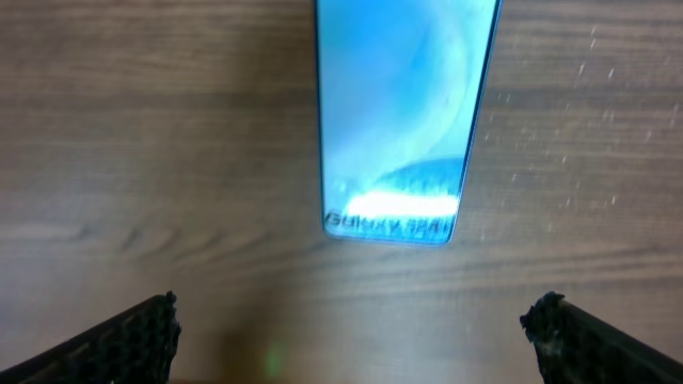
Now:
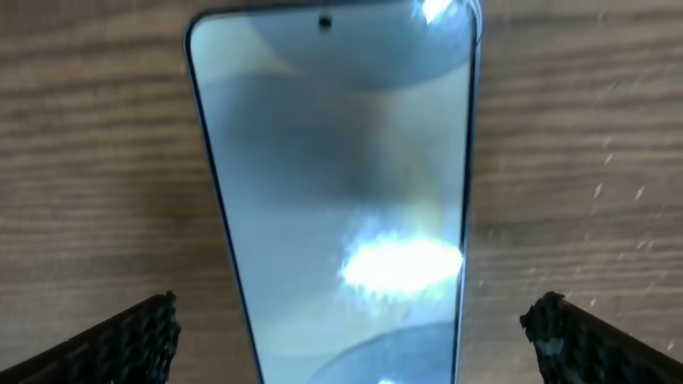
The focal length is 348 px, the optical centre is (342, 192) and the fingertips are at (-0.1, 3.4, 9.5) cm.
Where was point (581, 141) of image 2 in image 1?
[573, 29]
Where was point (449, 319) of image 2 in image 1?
[461, 156]
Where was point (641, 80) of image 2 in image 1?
out of view
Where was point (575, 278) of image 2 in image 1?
[554, 140]
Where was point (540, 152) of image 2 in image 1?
[544, 33]
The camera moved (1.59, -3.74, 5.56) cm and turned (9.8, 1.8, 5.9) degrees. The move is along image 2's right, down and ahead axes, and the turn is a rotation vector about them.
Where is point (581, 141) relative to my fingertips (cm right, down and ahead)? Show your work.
Same point in image 1: (573, 29)
Lens distortion: small
Corrected for the turn = (573, 29) rotated by (-9.8, -1.8, -5.9) degrees = (530, 79)
Shift in y = 79 − 141 = -62 px
Pixels from centre = 79 − 192 = -113 px
Depth = (focal length × move down − pixels from centre × move ahead) ÷ shift = (348 × (-3.74) − (-113) × 5.56) ÷ (-62) = (-1301.52 − (-628.28)) ÷ (-62) = -673.24 ÷ (-62) = 10.9 cm
Right of the camera = (x − centre x) × depth ÷ focal length = (581 − 342) × 10.9 ÷ 348 = 7.5 cm
Down from the camera = (y − centre y) × depth ÷ focal length = (141 − 192) × 10.9 ÷ 348 = -1.6 cm
Offset = (right, down, depth) − fingertips = (7.5, -1.6, 10.9) − (-0.1, 3.4, 9.5) = (7.6, -5.0, 1.4) cm
Between the fingers? no
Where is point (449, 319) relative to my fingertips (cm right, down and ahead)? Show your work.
Same point in image 1: (461, 156)
Lens distortion: small
Corrected for the turn = (461, 156) rotated by (-9.8, -1.8, -5.9) degrees = (447, 204)
Shift in y = 204 − 319 = -115 px
Pixels from centre = 204 − 192 = 12 px
Depth = (focal length × move down − pixels from centre × move ahead) ÷ shift = (348 × (-3.74) − 12 × 5.56) ÷ (-115) = (-1301.52 − 66.72) ÷ (-115) = -1368.24 ÷ (-115) = 11.9 cm
Right of the camera = (x − centre x) × depth ÷ focal length = (449 − 342) × 11.9 ÷ 348 = 3.7 cm
Down from the camera = (y − centre y) × depth ÷ focal length = (319 − 192) × 11.9 ÷ 348 = 4.3 cm
Offset = (right, down, depth) − fingertips = (3.7, 4.3, 11.9) − (-0.1, 3.4, 9.5) = (3.8, 0.9, 2.4) cm
Between the fingers? no
